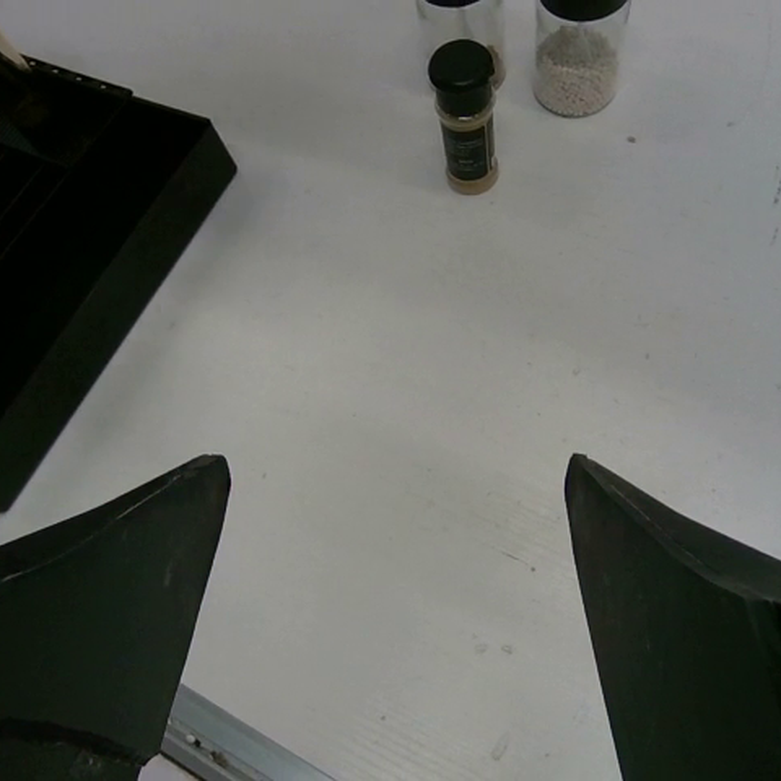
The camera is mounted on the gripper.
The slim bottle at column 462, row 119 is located 33.6 centimetres from the end effector's fingertips.
